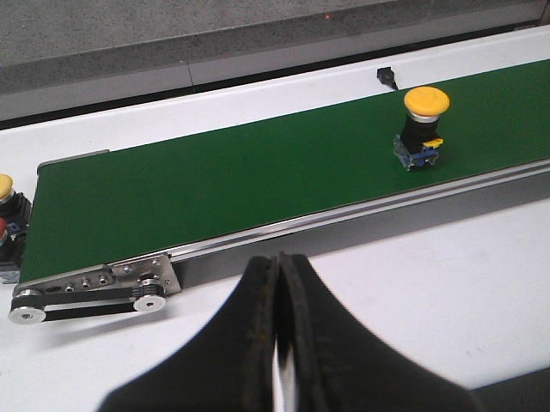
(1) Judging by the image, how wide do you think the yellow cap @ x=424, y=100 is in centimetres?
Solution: Approx. 3.8 cm
